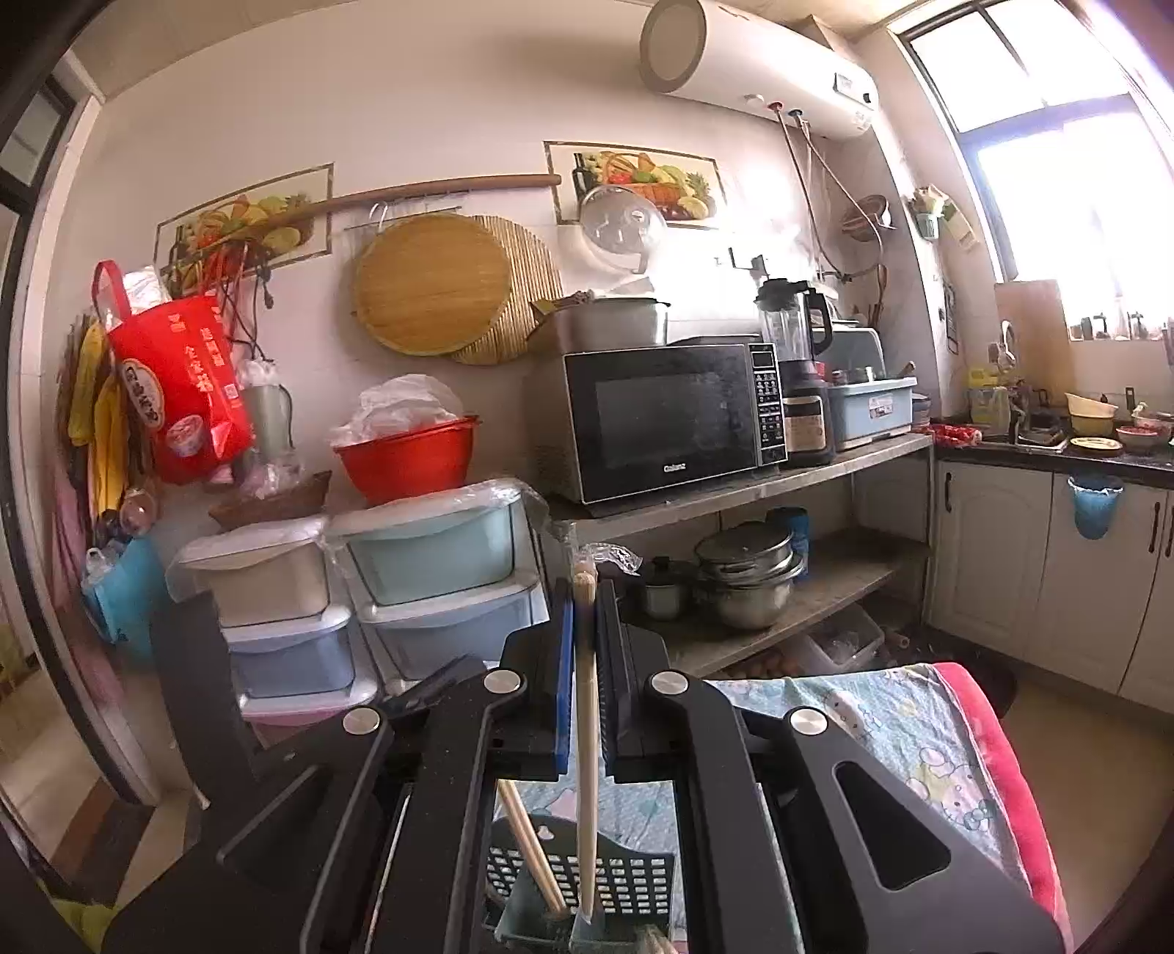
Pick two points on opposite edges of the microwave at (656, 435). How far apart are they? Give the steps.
Physical span ≈ 25.5 cm
Opposite edges: (648, 348), (661, 488)
Span in pixels = √((661 − 648)² + (488 − 348)²) = 141 px
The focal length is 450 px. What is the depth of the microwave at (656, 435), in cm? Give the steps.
Distance = focal length × physical span / span in pixels = 450 × 25.5 / 141 = 81.4 cm
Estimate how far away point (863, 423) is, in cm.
103.6
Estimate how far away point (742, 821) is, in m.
0.043
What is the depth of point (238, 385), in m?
0.778
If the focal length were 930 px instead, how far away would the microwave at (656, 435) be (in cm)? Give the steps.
Distance = focal length × physical span / span in pixels = 930 × 25.5 / 141 = 168.2 cm
